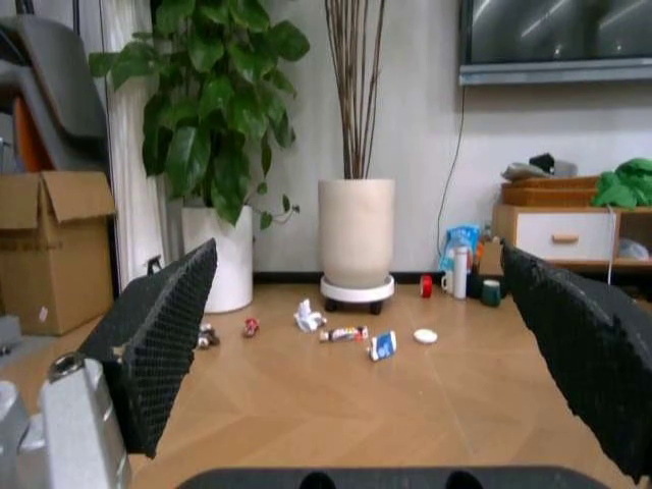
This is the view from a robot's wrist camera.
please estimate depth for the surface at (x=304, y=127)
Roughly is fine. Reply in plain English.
The surface at (x=304, y=127) has a depth from the camera of 2.1 meters.
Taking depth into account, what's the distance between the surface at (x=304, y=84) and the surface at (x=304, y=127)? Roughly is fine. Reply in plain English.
In the real scene, the surface at (x=304, y=84) and the surface at (x=304, y=127) are separated by 0.2 meters, point to point.
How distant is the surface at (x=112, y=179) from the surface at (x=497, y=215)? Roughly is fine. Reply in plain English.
From the surface at (x=497, y=215) to the surface at (x=112, y=179) it is 2.1 meters.
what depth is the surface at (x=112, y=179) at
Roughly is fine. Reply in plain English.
From the lens, the surface at (x=112, y=179) is about 1.7 meters away.
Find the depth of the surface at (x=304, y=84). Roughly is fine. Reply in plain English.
The surface at (x=304, y=84) sits 2.1 meters from the camera.
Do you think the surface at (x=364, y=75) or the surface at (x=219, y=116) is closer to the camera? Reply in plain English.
Weighing the surface at (x=364, y=75) against the surface at (x=219, y=116) for camera distance, the nearer is the surface at (x=219, y=116).
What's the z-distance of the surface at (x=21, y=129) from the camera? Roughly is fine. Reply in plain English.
Seen from the camera, the surface at (x=21, y=129) lies at a depth of 1.7 meters.
